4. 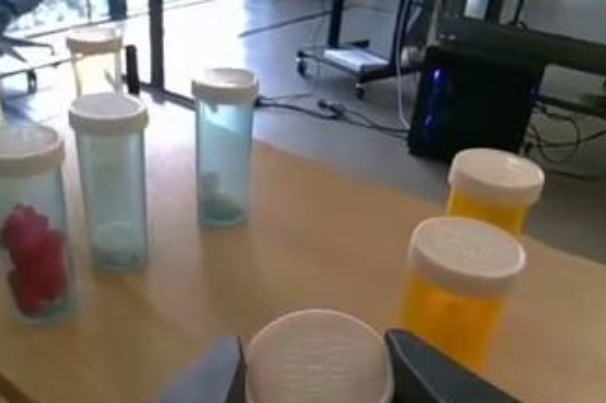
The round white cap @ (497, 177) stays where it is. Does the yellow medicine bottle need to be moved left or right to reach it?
Right.

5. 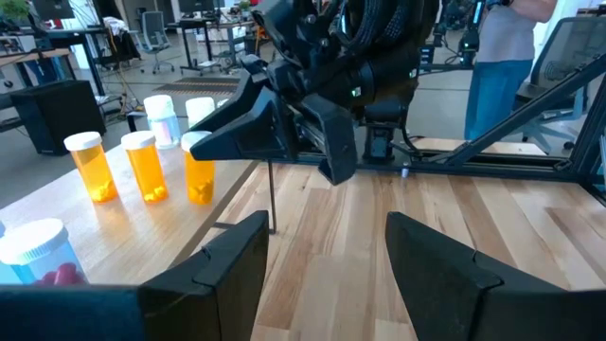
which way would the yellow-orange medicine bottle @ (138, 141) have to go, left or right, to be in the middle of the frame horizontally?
Right.

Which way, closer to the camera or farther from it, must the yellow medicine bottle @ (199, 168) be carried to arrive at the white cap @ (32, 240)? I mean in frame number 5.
Closer.

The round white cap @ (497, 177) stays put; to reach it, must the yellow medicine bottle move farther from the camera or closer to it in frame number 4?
Farther.

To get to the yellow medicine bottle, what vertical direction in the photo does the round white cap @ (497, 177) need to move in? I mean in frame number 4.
Down.

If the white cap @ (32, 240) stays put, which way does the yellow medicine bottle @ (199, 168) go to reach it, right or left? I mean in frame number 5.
Left.

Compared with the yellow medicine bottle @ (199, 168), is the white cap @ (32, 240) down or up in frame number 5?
Down.

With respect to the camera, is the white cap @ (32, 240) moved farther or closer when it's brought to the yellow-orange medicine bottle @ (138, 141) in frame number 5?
Farther.

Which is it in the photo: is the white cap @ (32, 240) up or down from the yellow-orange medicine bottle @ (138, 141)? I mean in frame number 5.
Down.

